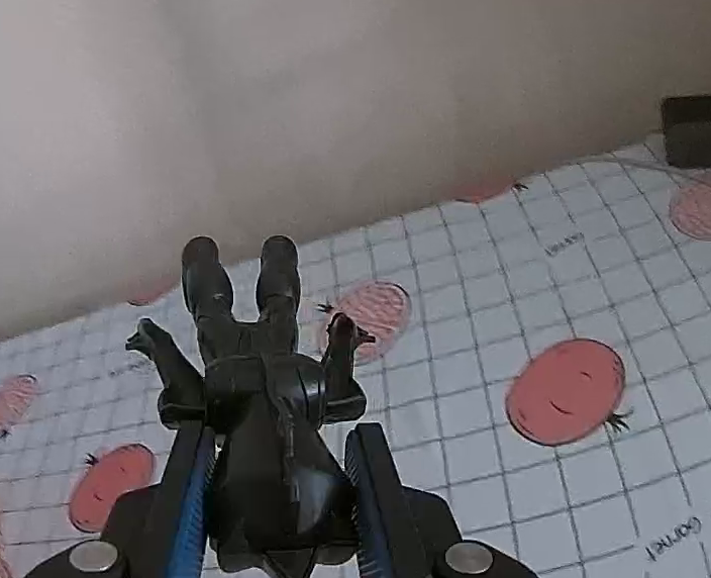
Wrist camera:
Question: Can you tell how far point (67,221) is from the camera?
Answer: 535 mm.

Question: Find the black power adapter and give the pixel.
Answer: (704,130)

